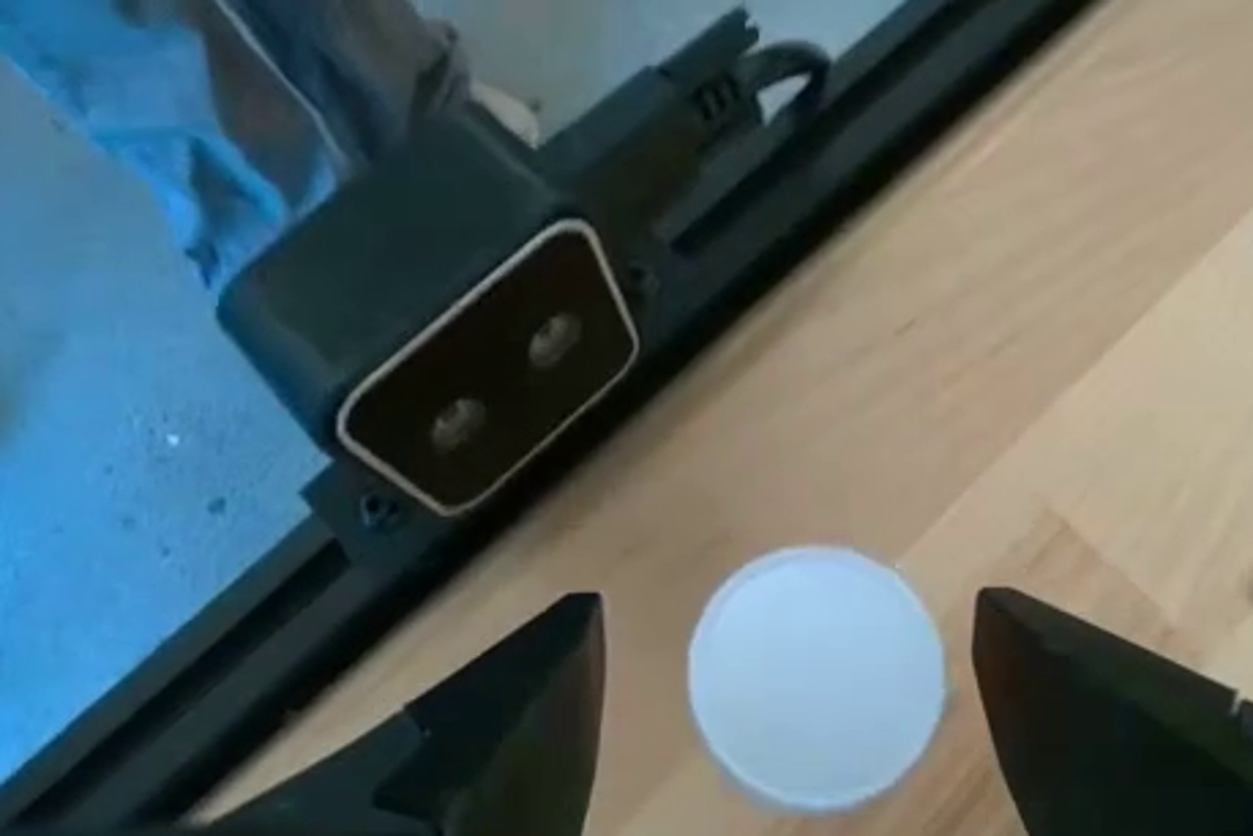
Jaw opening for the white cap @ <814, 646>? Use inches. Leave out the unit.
1.0

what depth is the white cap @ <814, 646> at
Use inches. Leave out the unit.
3.6

